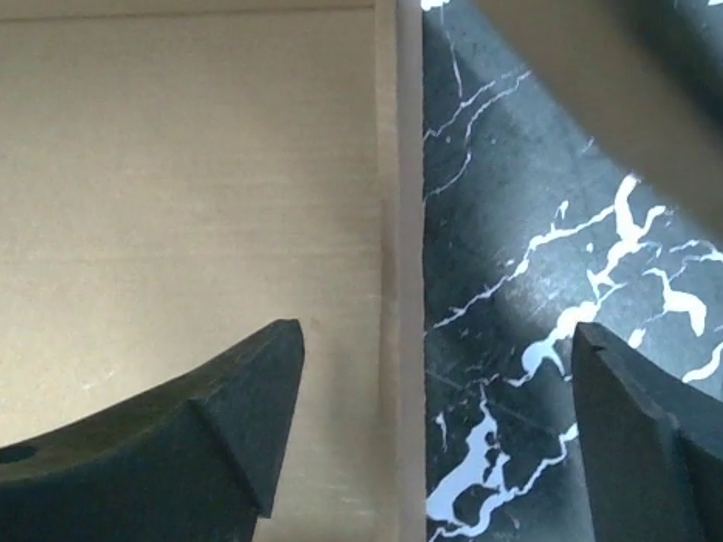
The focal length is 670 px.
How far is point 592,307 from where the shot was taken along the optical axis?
7.86 inches

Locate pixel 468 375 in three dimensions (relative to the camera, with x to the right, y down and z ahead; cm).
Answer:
(3.3, 3.2, 20.5)

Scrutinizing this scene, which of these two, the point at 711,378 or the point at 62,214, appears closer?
the point at 711,378

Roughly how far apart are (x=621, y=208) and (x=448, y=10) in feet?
0.283

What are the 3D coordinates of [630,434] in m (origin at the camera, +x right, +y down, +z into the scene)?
(0.039, 0.024, 0.093)

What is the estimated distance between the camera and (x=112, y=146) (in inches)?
9.23

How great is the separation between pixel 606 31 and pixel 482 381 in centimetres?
11.9

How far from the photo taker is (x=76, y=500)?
2.67 inches

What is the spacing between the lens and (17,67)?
0.243 meters

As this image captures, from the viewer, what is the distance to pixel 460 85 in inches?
8.42

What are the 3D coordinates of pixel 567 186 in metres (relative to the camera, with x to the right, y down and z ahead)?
(0.065, -0.027, 0.204)

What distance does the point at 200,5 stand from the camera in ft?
0.765

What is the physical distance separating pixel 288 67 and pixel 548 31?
0.086 metres

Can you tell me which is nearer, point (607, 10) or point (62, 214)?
point (607, 10)

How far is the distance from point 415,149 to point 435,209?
0.78 inches

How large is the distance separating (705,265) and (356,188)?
0.112 metres

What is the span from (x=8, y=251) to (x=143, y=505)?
18.3cm

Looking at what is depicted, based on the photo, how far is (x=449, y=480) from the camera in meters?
0.203

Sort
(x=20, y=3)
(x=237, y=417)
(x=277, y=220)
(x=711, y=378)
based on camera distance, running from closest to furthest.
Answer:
(x=237, y=417) < (x=711, y=378) < (x=277, y=220) < (x=20, y=3)

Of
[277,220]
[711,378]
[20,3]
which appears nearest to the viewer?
[711,378]

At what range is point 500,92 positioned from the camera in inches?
8.32

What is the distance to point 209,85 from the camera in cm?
23.0

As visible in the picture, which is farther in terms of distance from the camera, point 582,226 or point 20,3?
point 20,3
